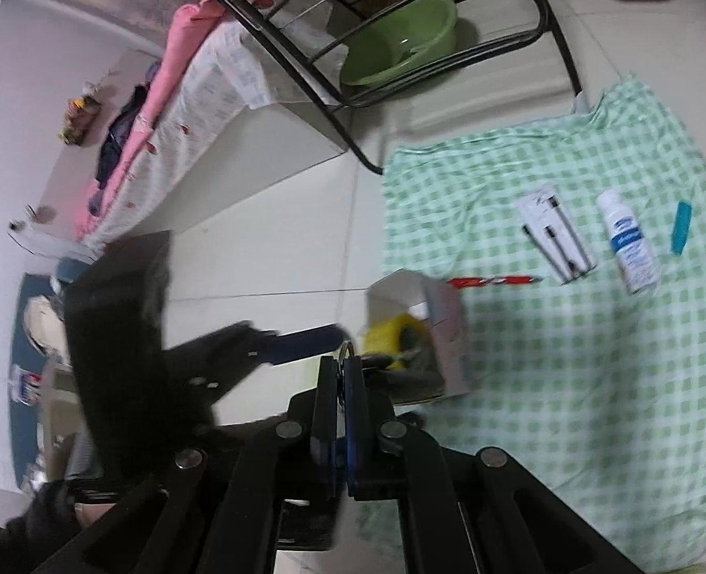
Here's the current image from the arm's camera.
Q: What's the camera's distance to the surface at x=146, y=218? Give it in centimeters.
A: About 116.1 centimeters from the camera.
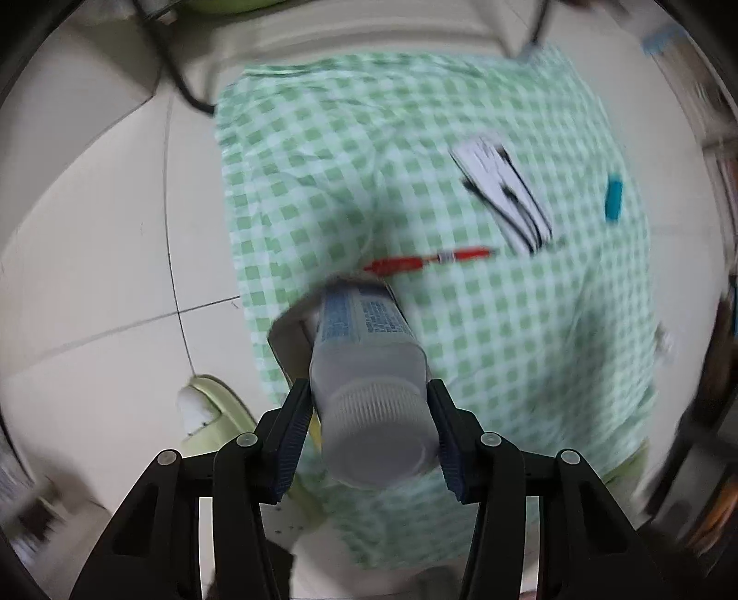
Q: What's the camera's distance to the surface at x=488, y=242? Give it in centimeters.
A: About 27.1 centimeters from the camera.
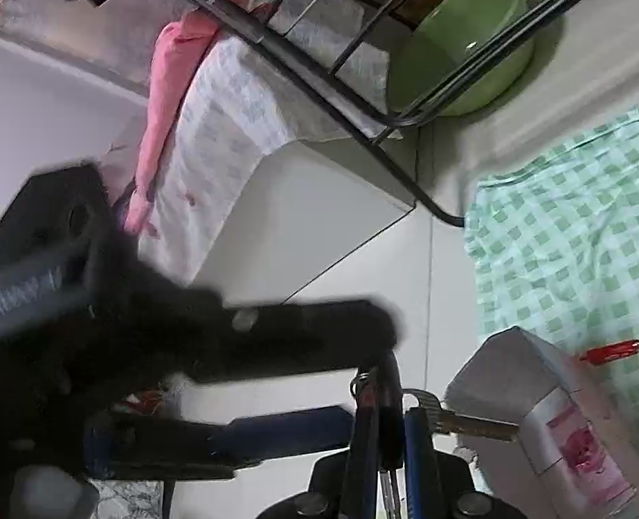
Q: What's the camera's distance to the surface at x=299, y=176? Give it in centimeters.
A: About 69.7 centimeters from the camera.
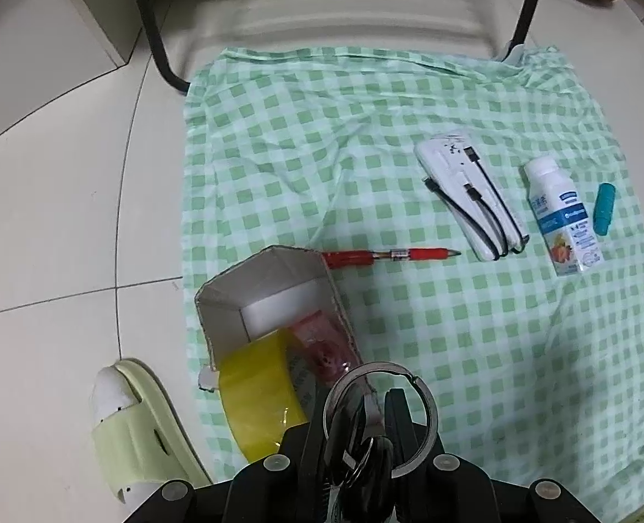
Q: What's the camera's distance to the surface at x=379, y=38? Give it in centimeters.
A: About 38.8 centimeters from the camera.
